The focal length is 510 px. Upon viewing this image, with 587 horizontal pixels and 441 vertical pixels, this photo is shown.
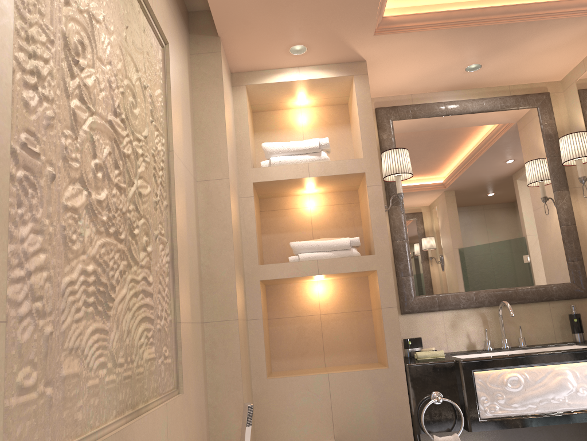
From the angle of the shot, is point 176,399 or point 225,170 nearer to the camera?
point 176,399

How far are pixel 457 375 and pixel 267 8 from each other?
1.96 meters

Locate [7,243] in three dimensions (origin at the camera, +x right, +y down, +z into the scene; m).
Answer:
(-0.43, 0.03, 0.77)

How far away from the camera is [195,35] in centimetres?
249

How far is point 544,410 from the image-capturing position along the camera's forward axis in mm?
2439

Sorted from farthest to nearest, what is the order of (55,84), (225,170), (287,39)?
(287,39)
(225,170)
(55,84)

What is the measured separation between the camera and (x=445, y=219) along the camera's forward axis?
314 centimetres

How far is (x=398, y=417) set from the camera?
2.47 metres

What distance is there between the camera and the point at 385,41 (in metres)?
2.66

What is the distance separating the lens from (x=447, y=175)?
320 centimetres

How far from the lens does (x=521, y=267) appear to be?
3073 millimetres

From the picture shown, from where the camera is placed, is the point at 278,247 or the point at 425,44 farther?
the point at 278,247

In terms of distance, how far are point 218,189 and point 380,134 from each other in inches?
53.0

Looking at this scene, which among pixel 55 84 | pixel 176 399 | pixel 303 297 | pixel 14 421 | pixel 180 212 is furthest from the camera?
pixel 303 297

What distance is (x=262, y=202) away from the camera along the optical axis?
3082mm

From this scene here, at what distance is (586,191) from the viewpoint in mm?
3148

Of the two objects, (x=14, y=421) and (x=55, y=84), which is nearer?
(x=14, y=421)

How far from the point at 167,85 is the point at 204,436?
1.39 m

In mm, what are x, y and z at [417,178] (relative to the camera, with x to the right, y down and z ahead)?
(777, -265, 3197)

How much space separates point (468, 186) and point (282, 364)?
1.57 metres

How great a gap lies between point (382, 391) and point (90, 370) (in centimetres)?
174

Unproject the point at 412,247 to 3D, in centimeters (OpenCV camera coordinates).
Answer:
(73, 16, 311)

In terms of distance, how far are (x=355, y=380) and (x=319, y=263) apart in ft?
1.98
